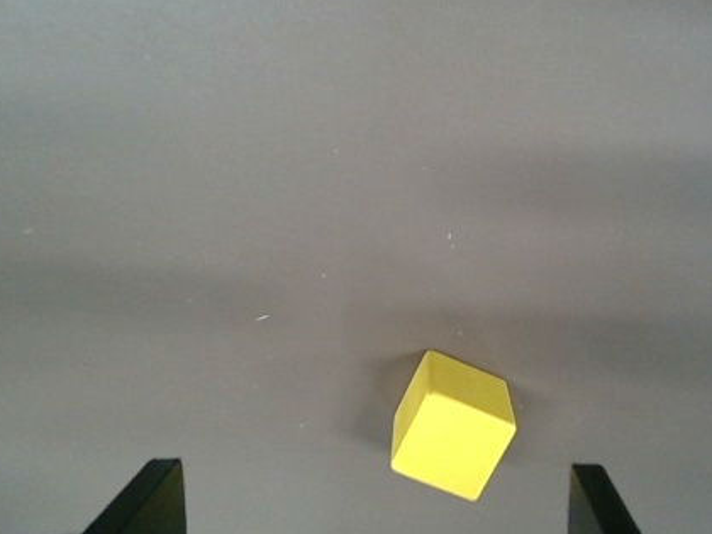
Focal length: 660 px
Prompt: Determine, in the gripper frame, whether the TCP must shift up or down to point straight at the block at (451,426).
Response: Down.

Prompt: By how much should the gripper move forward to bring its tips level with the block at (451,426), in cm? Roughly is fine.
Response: Approx. 16 cm.

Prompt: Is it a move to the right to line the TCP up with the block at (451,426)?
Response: yes

